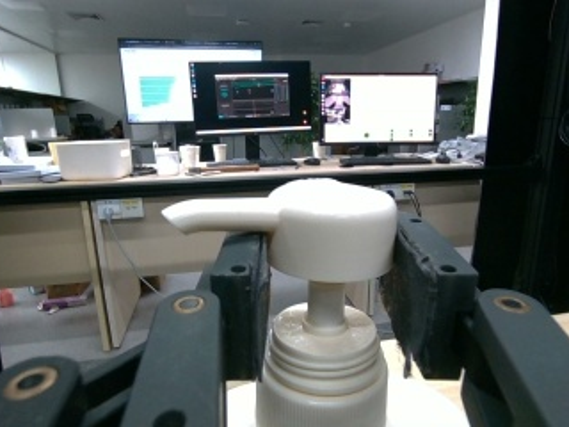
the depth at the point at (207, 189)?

roughly 3.7ft

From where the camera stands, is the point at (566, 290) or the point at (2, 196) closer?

the point at (2, 196)

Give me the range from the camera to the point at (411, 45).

roughly 17.5ft

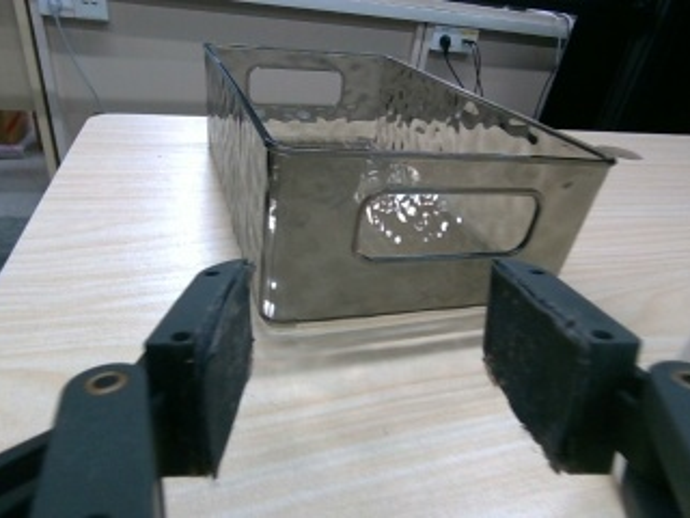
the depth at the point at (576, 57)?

roughly 4.3ft

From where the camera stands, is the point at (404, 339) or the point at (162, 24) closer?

the point at (404, 339)

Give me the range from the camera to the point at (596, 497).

roughly 0.6ft

